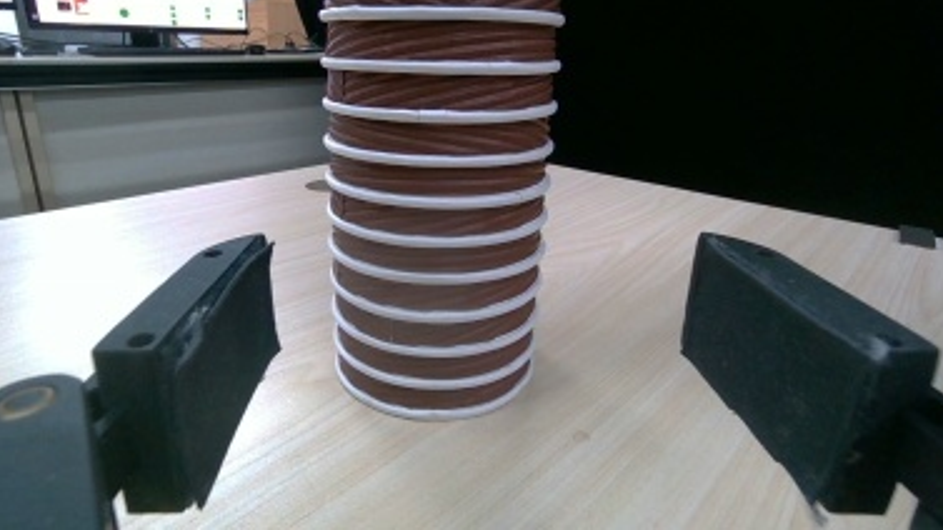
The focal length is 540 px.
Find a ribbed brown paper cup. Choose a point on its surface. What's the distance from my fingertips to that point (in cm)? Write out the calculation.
Where the fingertips would meet: pixel (471, 266), depth ≈ 11.4 cm
Ribbed brown paper cup: pixel (441, 13), depth ≈ 15.9 cm
Ahead = object depth - fingertip depth = 15.9 - 11.4 = 4.5 cm
Right of the fingertips ≈ -0.5 cm
Down from the fingertips ≈ -7.1 cm
Distance = √(ahead² + right² + down²) = √(4.5² + (-0.5)² + (-7.1)²) = 8.4 cm
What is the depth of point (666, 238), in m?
0.406
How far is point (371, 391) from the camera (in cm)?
21.3
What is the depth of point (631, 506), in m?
0.170
